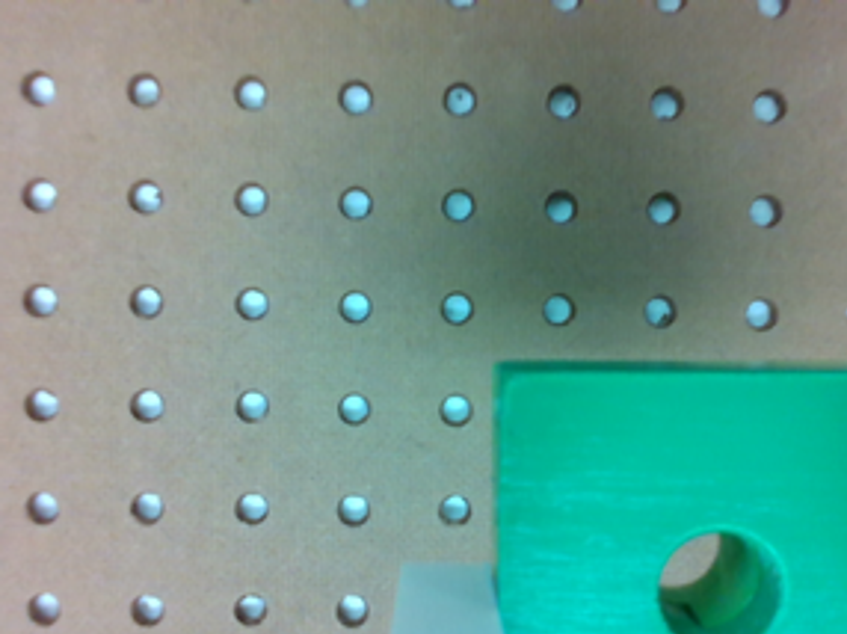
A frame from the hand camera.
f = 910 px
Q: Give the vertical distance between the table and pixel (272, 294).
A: roughly 0.0in
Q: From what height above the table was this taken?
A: roughly 8.9in
